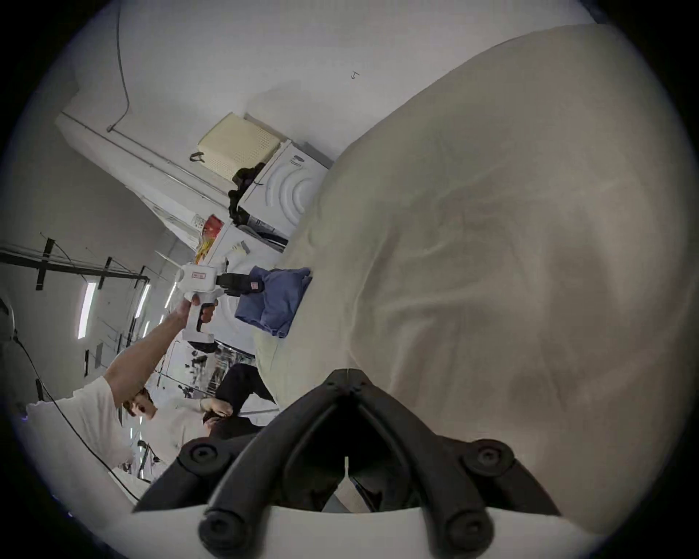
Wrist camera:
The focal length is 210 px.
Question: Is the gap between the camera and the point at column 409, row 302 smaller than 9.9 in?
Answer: Yes.

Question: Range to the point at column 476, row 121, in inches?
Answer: Its depth is about 8.0 in.

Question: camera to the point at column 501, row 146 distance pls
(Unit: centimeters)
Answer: About 15.1 cm.

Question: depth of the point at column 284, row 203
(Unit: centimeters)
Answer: 108.2 cm, roughly.

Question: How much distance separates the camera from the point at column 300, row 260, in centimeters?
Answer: Close to 57.6 cm.

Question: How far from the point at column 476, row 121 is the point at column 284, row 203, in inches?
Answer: Around 41.6 in.

